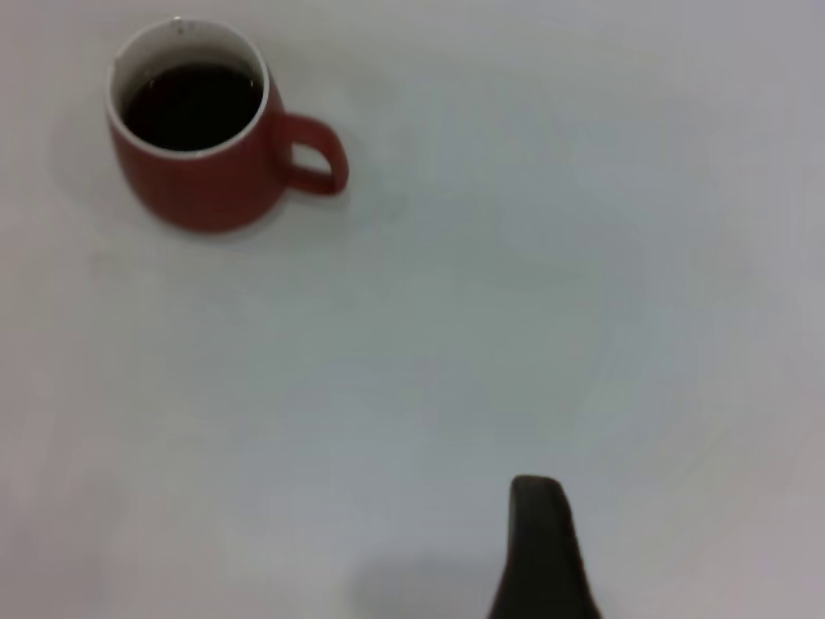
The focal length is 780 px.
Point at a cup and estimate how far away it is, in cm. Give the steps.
Position in the image: (194, 181)
Edges: (116, 154), (279, 97)
Span in the image = sqrt((279 - 116)^2 + (154 - 97)^2) = 173 px
Real span: about 8.8 cm
Depth = focal length * real span / span in the image = 780 * 8.8 / 173 = 39.7 cm
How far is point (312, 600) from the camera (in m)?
0.396
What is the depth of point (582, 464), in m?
0.433
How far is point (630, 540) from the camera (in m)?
0.424
